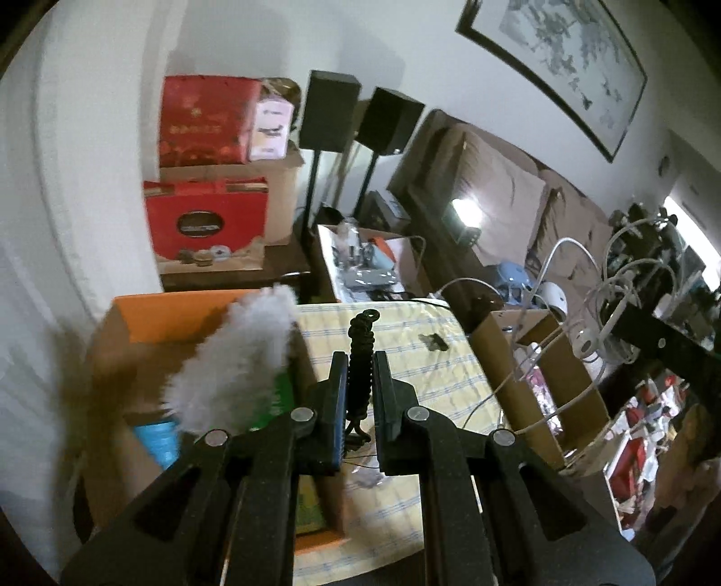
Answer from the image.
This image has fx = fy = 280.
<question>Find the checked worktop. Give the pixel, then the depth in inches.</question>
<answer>(432,374), 17 in</answer>
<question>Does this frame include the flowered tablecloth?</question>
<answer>no</answer>
